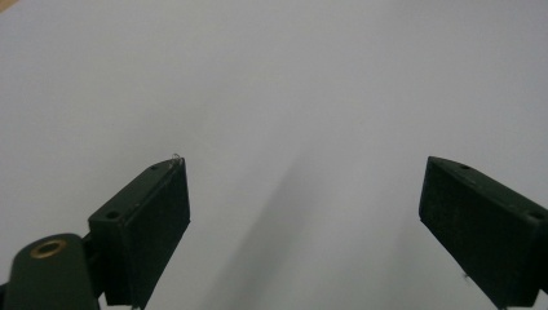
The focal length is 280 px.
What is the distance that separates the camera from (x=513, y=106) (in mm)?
188

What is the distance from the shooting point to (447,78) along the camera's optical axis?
0.660 ft

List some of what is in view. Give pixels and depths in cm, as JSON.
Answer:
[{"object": "white table", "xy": [272, 78], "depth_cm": 21.1}]

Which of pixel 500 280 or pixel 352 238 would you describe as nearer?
pixel 500 280

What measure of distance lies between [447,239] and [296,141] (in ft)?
0.369

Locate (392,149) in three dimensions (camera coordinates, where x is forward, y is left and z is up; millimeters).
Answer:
(180, -77, 3)

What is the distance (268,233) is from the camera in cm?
16.2

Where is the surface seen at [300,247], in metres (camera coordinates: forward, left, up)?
(0.157, -0.015, -0.052)

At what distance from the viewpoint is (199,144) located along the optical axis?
19.0 cm

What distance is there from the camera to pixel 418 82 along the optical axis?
0.201 metres

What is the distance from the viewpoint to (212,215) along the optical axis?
0.551ft

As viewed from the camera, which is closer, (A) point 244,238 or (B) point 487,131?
(A) point 244,238

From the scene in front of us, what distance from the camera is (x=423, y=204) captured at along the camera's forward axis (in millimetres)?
98

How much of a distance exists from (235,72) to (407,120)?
5.07 inches

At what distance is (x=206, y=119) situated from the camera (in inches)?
7.80

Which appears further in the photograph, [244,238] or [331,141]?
[331,141]

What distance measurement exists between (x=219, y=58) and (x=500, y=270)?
211 mm

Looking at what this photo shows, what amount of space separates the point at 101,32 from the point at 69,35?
29mm
